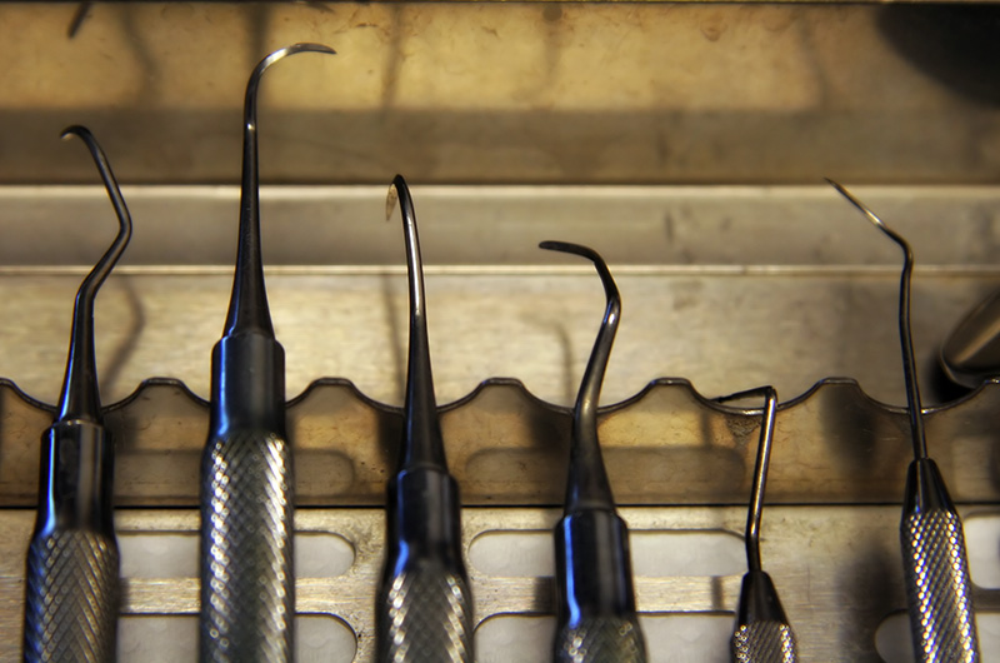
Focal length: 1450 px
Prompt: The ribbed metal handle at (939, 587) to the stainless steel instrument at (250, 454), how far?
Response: Somewhere around 73mm.

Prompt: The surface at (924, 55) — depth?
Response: Close to 174mm.

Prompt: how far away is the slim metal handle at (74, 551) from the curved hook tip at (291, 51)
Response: Roughly 58mm.

